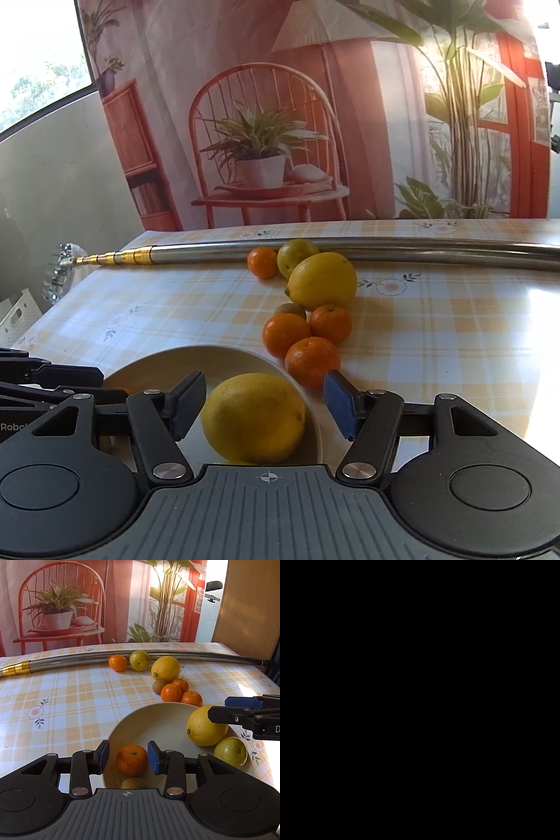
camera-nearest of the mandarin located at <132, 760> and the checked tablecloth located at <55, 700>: The mandarin
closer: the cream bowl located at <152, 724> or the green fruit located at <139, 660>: The cream bowl
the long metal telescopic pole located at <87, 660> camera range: 34.2 cm
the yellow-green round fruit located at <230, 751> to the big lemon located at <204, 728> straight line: 4.7 cm
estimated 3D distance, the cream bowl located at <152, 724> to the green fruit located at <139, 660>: 15.5 cm
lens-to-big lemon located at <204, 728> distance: 18.8 cm
